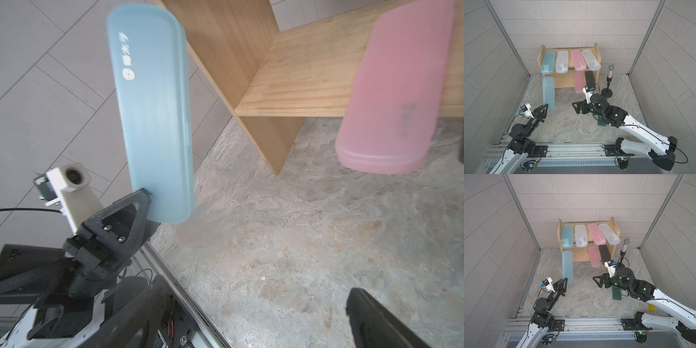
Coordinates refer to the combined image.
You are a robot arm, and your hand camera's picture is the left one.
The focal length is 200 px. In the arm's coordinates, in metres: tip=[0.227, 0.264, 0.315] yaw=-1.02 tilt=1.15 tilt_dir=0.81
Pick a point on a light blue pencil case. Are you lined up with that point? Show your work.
Light blue pencil case: at (156, 115)
Going straight down, the gripper lands at: (347, 322)
Offset right in the image ≈ -0.111 m
Offset up in the image ≈ 0.168 m
Image right, in the arm's axes = (cos(yaw), sin(yaw)) = (cos(-1.02), sin(-1.02)) = (0.523, -0.852)
Image up, in the arm's axes = (-sin(yaw), cos(yaw)) = (0.852, 0.523)
Move = offset right × image right + offset up × image up = -0.111 × (0.523, -0.852) + 0.168 × (0.852, 0.523) = (0.085, 0.182) m
Target = tip + move = (0.227, 0.264) + (0.085, 0.182) = (0.312, 0.446) m
Length of the move = √(0.085² + 0.182²) = 0.201 m
Lined up (within 0.02 m)? 0.201 ≥ 0.02, so no
